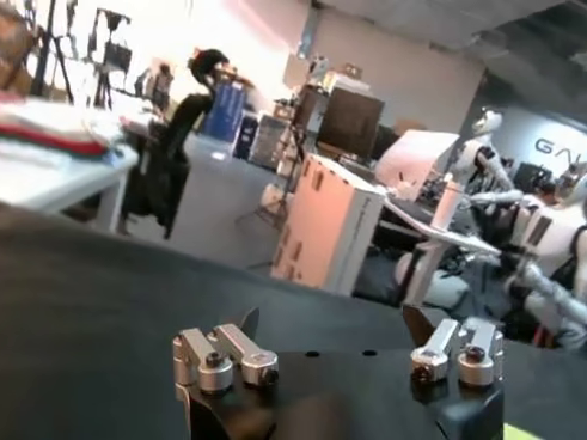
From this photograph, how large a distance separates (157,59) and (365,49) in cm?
383.5

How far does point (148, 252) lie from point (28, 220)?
15.6 cm

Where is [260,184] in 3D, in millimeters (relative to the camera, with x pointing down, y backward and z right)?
(-460, -5188, -428)

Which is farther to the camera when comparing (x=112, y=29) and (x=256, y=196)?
(x=256, y=196)

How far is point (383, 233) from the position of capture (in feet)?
13.199

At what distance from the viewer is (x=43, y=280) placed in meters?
0.426

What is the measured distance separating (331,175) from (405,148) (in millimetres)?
1647

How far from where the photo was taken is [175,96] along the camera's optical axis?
291.49 inches

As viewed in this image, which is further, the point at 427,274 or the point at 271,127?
the point at 271,127

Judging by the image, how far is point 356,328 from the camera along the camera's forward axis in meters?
0.540

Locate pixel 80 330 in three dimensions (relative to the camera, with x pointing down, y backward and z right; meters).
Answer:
(0.102, -0.372, -0.195)

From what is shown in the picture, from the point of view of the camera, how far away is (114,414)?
300 millimetres

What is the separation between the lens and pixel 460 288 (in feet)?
9.371

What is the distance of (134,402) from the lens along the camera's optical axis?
1.034 feet

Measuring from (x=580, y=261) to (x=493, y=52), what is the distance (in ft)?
20.299

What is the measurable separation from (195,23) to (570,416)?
26.178 feet

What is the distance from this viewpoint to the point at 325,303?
23.04 inches

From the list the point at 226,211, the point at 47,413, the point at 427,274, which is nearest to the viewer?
the point at 47,413

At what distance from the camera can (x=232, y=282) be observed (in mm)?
549

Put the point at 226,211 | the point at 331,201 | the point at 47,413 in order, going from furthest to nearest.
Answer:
the point at 226,211, the point at 331,201, the point at 47,413

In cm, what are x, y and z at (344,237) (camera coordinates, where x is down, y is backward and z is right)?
(5.6, -125.8, 16.7)

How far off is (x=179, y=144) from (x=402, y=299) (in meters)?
1.657
